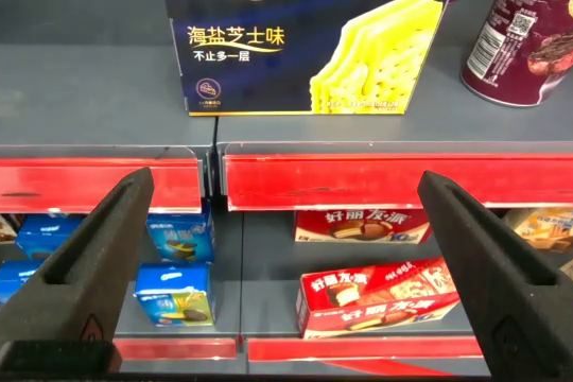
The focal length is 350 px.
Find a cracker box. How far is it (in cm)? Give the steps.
Position in the image: (290, 57)
Edge pixels: (177, 57), (424, 57)
Span in pixels = 424 - 177 = 247 px
Real span ≈ 15.8 cm
Depth = focal length × real span / span in pixels = 350 × 15.8 / 247 = 22.4 cm
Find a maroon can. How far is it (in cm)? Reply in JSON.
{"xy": [539, 33], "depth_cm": 22.4}
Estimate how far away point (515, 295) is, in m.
0.075
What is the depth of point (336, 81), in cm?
23.6
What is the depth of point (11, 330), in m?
0.065
